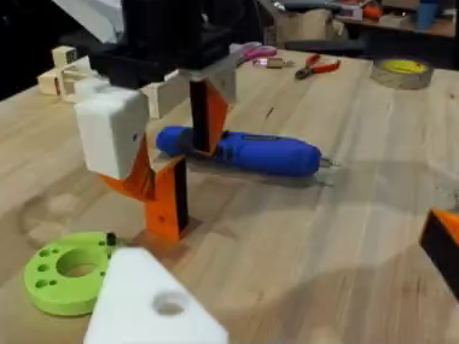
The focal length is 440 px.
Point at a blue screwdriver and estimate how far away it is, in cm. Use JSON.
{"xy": [261, 153], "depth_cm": 51.4}
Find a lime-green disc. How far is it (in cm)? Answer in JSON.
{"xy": [65, 268], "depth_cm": 38.9}
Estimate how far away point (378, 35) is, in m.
1.96
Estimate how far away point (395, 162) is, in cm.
56.7
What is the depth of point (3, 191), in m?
0.51
